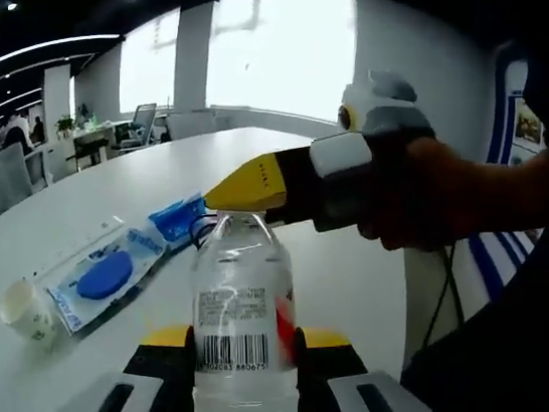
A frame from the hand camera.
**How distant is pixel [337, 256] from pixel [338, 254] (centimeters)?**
0.6 centimeters

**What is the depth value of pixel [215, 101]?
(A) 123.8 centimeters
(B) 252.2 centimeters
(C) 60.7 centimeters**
(B) 252.2 centimeters

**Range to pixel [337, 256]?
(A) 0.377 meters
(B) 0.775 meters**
(A) 0.377 meters

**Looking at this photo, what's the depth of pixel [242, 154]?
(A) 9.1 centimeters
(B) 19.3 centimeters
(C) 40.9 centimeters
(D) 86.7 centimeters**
(D) 86.7 centimeters

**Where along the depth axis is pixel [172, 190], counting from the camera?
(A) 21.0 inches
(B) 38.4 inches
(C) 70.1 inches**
(A) 21.0 inches

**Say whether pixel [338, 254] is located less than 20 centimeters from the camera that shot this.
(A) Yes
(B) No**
(B) No

